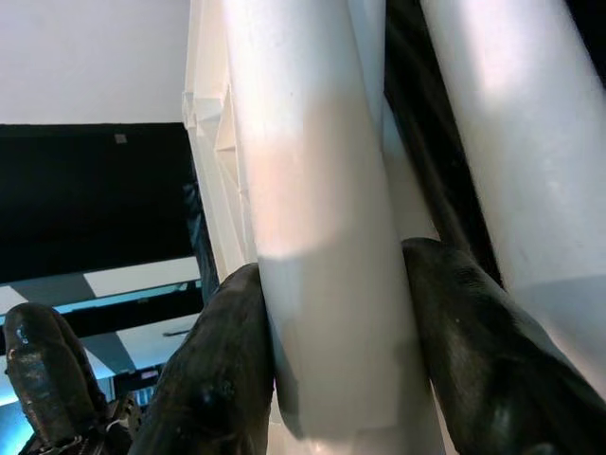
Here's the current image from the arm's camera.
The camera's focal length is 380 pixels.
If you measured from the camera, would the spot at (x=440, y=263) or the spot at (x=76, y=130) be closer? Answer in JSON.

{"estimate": "spot at (x=440, y=263)"}

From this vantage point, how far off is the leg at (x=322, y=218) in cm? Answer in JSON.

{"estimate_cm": 7.5}

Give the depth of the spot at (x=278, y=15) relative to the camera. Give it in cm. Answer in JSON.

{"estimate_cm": 8.3}

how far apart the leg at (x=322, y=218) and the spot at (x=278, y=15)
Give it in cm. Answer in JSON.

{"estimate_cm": 4.6}

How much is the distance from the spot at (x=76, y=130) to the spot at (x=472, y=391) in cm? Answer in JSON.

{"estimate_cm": 99.1}

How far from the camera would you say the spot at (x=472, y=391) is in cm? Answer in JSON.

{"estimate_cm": 6.0}

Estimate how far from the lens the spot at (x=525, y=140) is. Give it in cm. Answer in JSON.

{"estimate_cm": 9.9}

